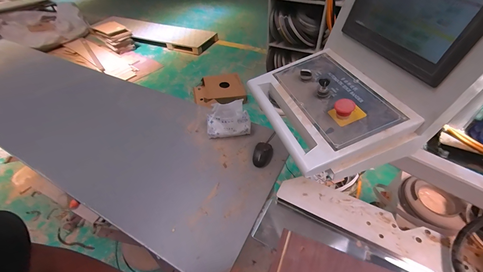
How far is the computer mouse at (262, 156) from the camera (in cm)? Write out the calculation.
Edge pixels: (262, 142), (262, 167)
True size ≈ 9.5 cm
Size in the image = 167 − 142 = 25 px
Focal length ≈ 220 px
Distance from the camera = focal length × true size ÷ size in the image = 220 × 9.5 ÷ 25 = 83.6 cm
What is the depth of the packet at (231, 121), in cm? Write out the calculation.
Edge pixels: (206, 122), (251, 122)
True size ≈ 17.6 cm
Size in the image = 251 − 206 = 45 px
Distance from the camera = focal length × true size ÷ size in the image = 220 × 17.6 ÷ 45 = 86.0 cm
